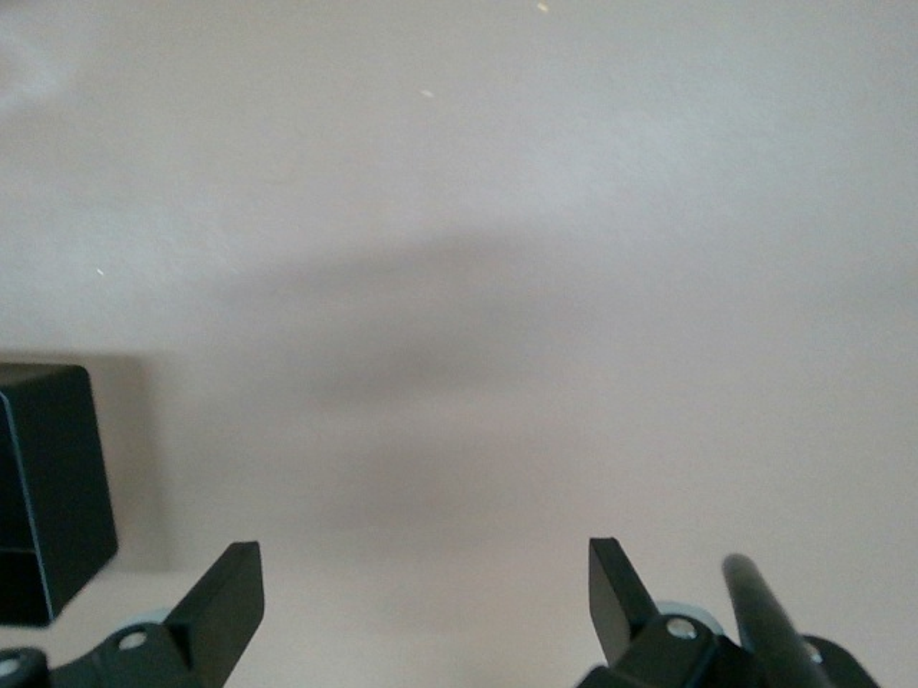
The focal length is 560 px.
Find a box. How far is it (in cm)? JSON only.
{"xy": [50, 488], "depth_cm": 51.1}
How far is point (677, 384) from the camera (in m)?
0.52
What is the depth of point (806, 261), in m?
0.48
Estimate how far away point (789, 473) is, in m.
0.52
